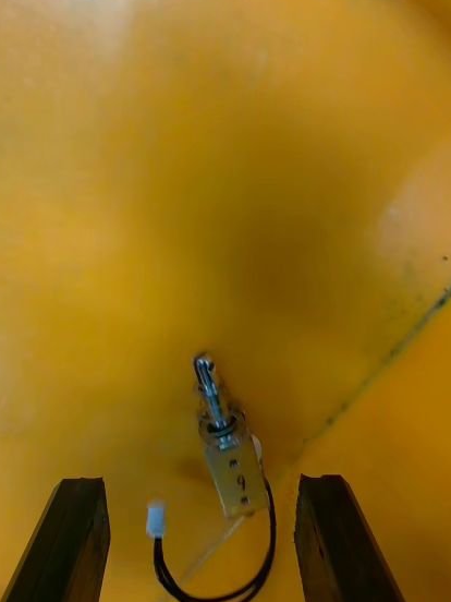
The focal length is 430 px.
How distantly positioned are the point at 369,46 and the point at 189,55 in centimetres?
3.9

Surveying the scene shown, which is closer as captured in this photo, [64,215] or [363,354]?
[64,215]

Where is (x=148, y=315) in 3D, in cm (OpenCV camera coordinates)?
(-2.0, 0.4, 11.0)

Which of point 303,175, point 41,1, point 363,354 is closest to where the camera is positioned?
point 41,1

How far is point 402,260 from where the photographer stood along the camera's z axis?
4.53 inches

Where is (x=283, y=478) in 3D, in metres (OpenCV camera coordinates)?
(0.019, 0.058, 0.143)

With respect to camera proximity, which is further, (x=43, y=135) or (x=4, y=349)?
(x=4, y=349)

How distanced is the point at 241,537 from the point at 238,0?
0.155m

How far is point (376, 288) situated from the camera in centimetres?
11.8

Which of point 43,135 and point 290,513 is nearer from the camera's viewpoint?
point 43,135

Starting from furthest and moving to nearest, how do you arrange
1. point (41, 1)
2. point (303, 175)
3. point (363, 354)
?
1. point (363, 354)
2. point (303, 175)
3. point (41, 1)

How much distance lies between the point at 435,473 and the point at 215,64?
107 mm

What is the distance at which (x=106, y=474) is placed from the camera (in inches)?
5.20

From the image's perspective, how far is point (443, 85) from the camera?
9.7 centimetres

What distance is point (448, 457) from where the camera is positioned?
0.105 m

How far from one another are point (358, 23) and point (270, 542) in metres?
0.142

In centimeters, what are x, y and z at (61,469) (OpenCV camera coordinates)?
(-5.0, 5.1, 12.8)

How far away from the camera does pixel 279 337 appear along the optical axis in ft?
0.392

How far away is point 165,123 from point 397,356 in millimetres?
91

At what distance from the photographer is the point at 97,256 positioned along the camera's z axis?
10.1cm

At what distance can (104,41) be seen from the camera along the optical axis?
0.082 m

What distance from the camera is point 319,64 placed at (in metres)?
0.091

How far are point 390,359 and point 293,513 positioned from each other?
56 millimetres
